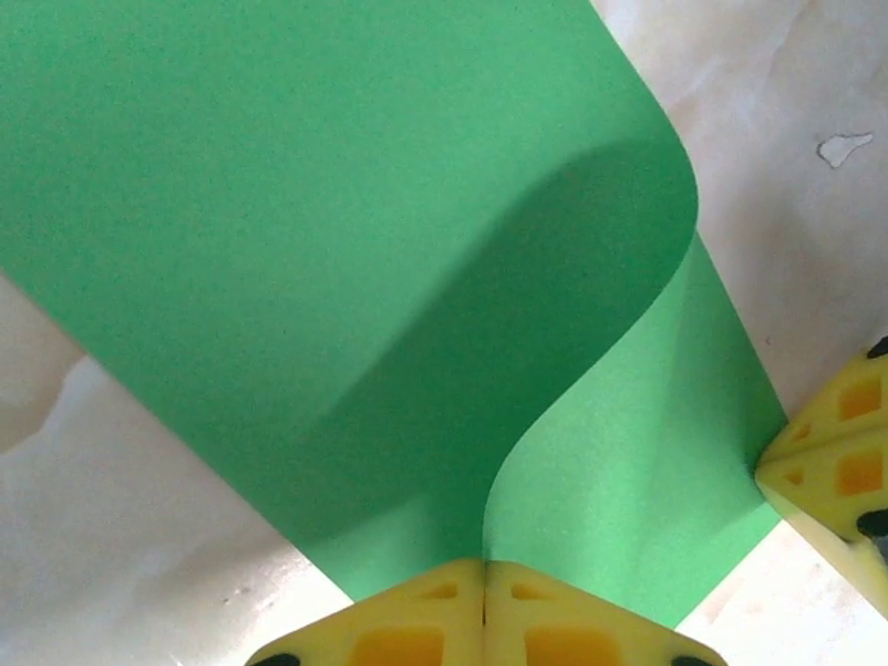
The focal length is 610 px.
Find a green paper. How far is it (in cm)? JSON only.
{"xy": [352, 233], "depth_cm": 9.7}
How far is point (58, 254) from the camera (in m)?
0.08
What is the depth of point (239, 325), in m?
0.09
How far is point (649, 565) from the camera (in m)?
0.14
